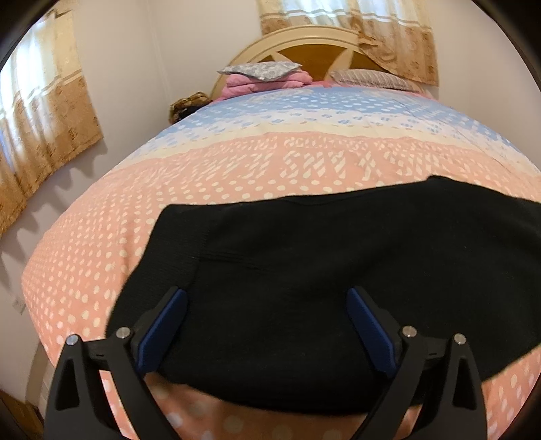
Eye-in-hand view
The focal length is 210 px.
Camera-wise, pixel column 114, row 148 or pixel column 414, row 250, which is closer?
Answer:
pixel column 414, row 250
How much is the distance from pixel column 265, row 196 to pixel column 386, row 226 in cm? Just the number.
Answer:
12.2
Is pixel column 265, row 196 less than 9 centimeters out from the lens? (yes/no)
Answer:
no
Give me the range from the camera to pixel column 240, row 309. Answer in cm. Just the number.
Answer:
10.6
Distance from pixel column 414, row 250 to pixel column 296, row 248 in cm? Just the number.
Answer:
8.3
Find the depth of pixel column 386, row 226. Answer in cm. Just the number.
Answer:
12.8
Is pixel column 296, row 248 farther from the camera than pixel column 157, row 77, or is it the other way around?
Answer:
pixel column 157, row 77
